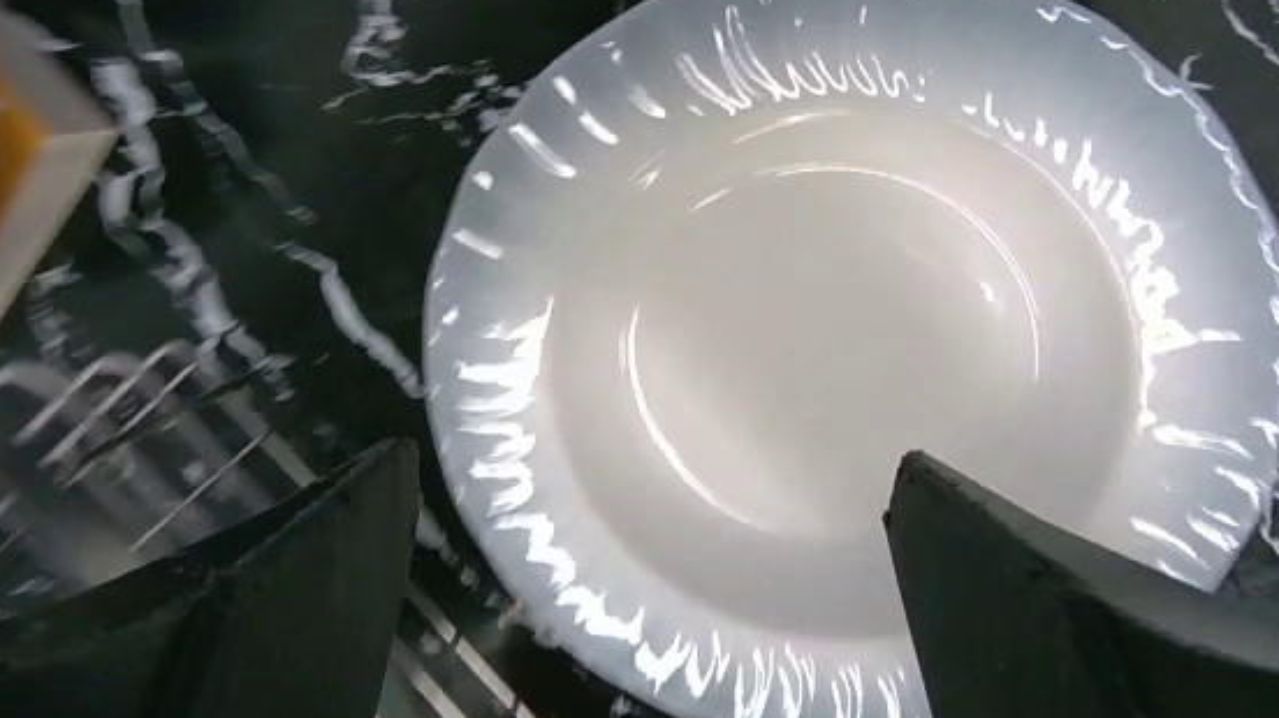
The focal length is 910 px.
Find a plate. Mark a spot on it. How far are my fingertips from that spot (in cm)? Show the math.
Where the fingertips would meet: at (644, 466), depth: about 14.9 cm
Plate: at (839, 211), depth: about 24.1 cm
Ahead = object depth - fingertip depth = 24.1 - 14.9 = 9.2 cm
Right of the fingertips: about 5.1 cm
Down from the fingertips: about -5.5 cm
Total distance = sqrt(ahead^2 + right^2 + down^2) = sqrt(9.2^2 + 5.1^2 + (-5.5)^2) = 11.9 cm
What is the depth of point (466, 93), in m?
0.256
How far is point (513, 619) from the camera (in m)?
0.317
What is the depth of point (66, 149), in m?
0.267
